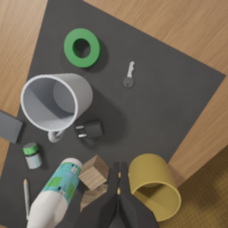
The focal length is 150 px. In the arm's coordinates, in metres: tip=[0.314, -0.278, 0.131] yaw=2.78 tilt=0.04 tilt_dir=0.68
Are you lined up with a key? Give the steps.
Key: at (129, 78)
Where the gripper would land: (124, 107)
Error right in the picture ≈ 0.006 m
Error up in the picture ≈ 0.058 m
Picture right, in the arm's axes = (cos(yaw), sin(yaw)) = (cos(2.78), sin(2.78)) = (-0.935, 0.354)
Picture up, in the arm's axes = (-sin(yaw), cos(yaw)) = (-0.354, -0.935)
Move = error right × picture right + error up × picture up = 0.006 × (-0.935, 0.354) + 0.058 × (-0.354, -0.935) = (-0.026, -0.052) m
Target = tip + move = (0.314, -0.278) + (-0.026, -0.052) = (0.288, -0.330) m
Length of the move = √((-0.026)² + (-0.052)²) = 0.058 m
Lined up (within 0.02 m)? 0.058 ≥ 0.02, so no
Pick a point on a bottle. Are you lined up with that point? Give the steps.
Bottle: at (55, 196)
Where the gripper would land: (124, 107)
Error right in the picture ≈ -0.103 m
Error up in the picture ≈ -0.128 m
Picture right, in the arm's axes = (cos(yaw), sin(yaw)) = (cos(2.78), sin(2.78)) = (-0.935, 0.354)
Picture up, in the arm's axes = (-sin(yaw), cos(yaw)) = (-0.354, -0.935)
Move = error right × picture right + error up × picture up = -0.103 × (-0.935, 0.354) + (-0.128) × (-0.354, -0.935) = (0.142, 0.083) m
Target = tip + move = (0.314, -0.278) + (0.142, 0.083) = (0.456, -0.195) m
Length of the move = √(0.142² + 0.083²) = 0.164 m
Lined up (within 0.02 m)? 0.164 ≥ 0.02, so no
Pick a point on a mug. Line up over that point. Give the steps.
Mug: at (56, 101)
Where the gripper would land: (124, 107)
Error right in the picture ≈ -0.138 m
Error up in the picture ≈ 0.006 m
Picture right, in the arm's axes = (cos(yaw), sin(yaw)) = (cos(2.78), sin(2.78)) = (-0.935, 0.354)
Picture up, in the arm's axes = (-sin(yaw), cos(yaw)) = (-0.354, -0.935)
Move = error right × picture right + error up × picture up = -0.138 × (-0.935, 0.354) + 0.006 × (-0.354, -0.935) = (0.127, -0.054) m
Target = tip + move = (0.314, -0.278) + (0.127, -0.054) = (0.441, -0.332) m
Length of the move = √(0.127² + (-0.054)²) = 0.138 m
Lined up before the move (within 0.02 m)? 0.138 ≥ 0.02, so no
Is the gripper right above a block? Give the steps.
Block: at (94, 172)
Where the gripper would land: (124, 107)
Error right in the picture ≈ -0.053 m
Error up in the picture ≈ -0.126 m
Picture right, in the arm's axes = (cos(yaw), sin(yaw)) = (cos(2.78), sin(2.78)) = (-0.935, 0.354)
Picture up, in the arm's axes = (-sin(yaw), cos(yaw)) = (-0.354, -0.935)
Move = error right × picture right + error up × picture up = -0.053 × (-0.935, 0.354) + (-0.126) × (-0.354, -0.935) = (0.094, 0.099) m
Target = tip + move = (0.314, -0.278) + (0.094, 0.099) = (0.408, -0.179) m
Length of the move = √(0.094² + 0.099²) = 0.137 m
Lined up (within 0.02 m)? 0.137 ≥ 0.02, so no
